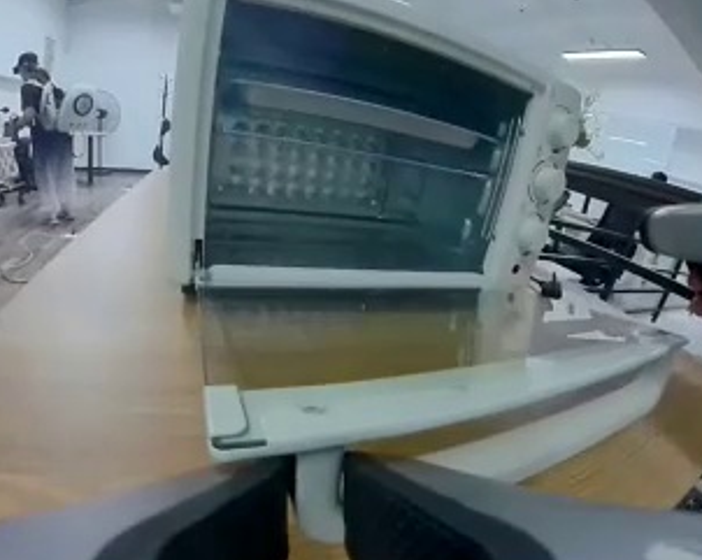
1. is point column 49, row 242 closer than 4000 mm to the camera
yes
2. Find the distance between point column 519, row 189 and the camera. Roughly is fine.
370 mm
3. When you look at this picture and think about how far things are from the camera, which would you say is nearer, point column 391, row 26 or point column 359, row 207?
point column 391, row 26
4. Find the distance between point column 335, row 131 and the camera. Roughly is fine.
310 mm
